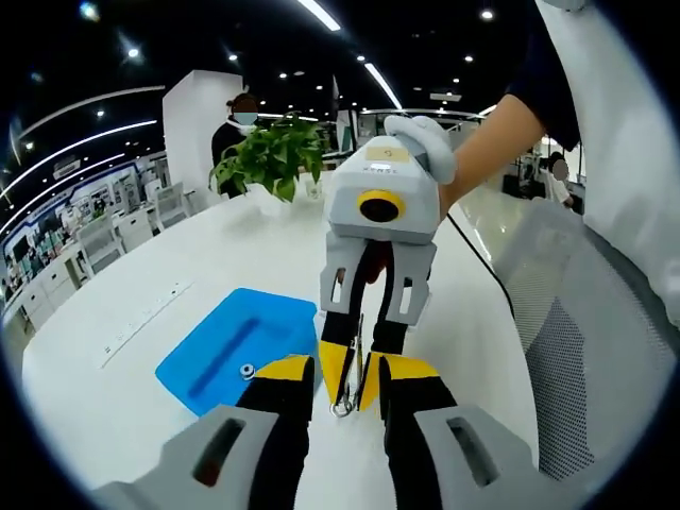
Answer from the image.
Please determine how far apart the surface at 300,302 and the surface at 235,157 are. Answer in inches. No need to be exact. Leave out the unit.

23

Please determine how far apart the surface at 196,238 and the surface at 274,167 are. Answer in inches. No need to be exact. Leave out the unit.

14

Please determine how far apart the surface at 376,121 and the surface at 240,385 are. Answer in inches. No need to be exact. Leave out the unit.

231

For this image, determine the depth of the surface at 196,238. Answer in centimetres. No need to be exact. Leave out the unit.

63

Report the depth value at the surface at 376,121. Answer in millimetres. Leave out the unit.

4833

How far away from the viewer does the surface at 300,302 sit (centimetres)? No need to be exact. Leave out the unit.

24

